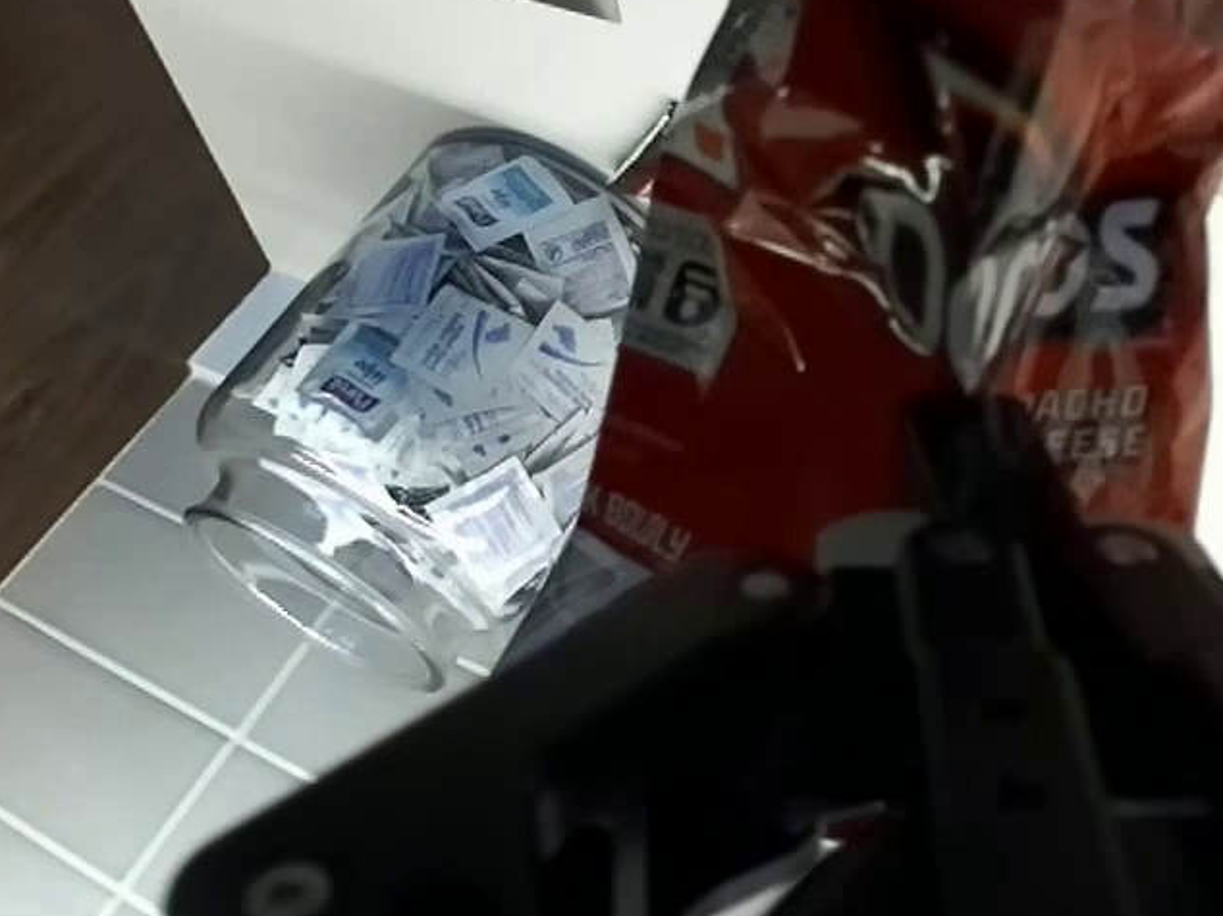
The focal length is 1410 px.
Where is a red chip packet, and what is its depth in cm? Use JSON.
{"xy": [950, 143], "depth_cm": 15.4}
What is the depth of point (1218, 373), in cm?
64.0
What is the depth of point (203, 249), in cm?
103.9
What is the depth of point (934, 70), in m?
0.153
